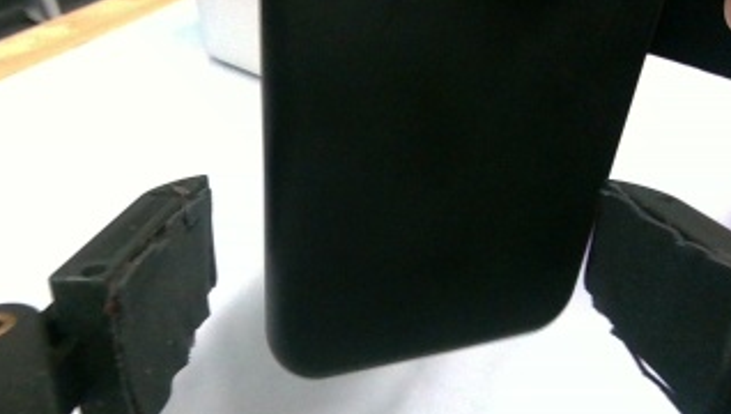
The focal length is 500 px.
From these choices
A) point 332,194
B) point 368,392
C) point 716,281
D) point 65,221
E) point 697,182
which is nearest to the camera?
point 716,281

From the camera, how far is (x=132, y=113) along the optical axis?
327mm

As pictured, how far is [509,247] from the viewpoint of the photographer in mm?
107

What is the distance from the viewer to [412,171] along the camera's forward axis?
0.305 feet

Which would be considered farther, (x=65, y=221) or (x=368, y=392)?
(x=65, y=221)

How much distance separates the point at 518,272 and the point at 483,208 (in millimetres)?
20

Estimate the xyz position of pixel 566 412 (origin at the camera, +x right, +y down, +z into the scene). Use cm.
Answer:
(8.3, 8.5, 21.0)

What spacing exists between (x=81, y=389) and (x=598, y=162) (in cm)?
9.1

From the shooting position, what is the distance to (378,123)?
8.9cm

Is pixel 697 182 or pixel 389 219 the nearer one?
pixel 389 219

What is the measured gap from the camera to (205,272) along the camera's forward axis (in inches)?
3.57

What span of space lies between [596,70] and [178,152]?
10.41 inches

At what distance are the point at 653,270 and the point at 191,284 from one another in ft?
0.247

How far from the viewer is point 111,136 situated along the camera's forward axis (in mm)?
310

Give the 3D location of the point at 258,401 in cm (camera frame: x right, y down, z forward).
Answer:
(-4.3, 7.9, 20.3)

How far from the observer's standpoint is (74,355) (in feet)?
0.208

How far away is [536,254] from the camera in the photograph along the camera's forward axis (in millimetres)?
102

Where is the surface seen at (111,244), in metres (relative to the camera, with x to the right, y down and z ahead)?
(-0.037, 0.006, 0.072)

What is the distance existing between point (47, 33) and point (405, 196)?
0.468 meters

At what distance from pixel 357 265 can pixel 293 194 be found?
0.067ft

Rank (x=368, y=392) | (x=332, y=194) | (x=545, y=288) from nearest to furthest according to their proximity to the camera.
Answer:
(x=332, y=194)
(x=545, y=288)
(x=368, y=392)

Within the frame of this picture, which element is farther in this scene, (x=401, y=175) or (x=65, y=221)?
(x=65, y=221)

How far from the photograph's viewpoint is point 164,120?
32.4cm
